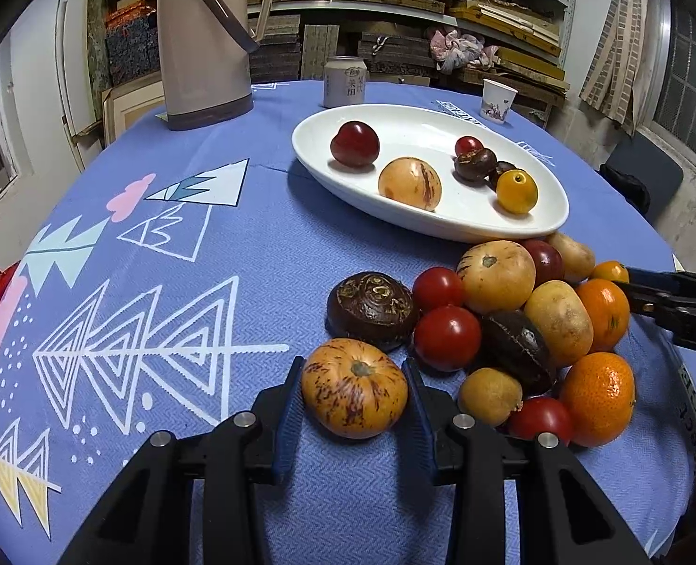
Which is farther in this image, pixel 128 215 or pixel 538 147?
pixel 538 147

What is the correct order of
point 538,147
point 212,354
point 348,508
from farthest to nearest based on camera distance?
point 538,147, point 212,354, point 348,508

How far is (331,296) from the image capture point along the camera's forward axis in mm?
136

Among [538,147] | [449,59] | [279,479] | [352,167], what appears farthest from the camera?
[449,59]

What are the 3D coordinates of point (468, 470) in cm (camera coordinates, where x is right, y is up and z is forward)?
(2.8, -4.4, 5.3)

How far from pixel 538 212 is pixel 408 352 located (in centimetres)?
19.0

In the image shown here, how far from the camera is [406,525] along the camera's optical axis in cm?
8.1

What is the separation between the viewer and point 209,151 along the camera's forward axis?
290mm

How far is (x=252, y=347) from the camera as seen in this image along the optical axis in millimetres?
134

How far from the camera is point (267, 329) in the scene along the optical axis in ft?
0.463

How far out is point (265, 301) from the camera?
0.153 meters

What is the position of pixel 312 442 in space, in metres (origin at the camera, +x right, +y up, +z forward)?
(-0.015, -0.065, 0.105)

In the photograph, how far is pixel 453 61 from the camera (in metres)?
1.001

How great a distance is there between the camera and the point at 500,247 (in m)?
0.142

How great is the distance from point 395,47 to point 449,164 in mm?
1277

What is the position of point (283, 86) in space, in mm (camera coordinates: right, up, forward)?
(-141, 420, 506)

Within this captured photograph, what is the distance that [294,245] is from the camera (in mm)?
183

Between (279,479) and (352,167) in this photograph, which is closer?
(279,479)

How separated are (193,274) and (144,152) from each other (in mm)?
300

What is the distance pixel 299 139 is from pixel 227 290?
0.470 ft

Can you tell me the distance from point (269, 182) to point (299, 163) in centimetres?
4.1

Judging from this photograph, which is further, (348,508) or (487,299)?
(487,299)

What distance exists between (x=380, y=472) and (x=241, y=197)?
21.7cm
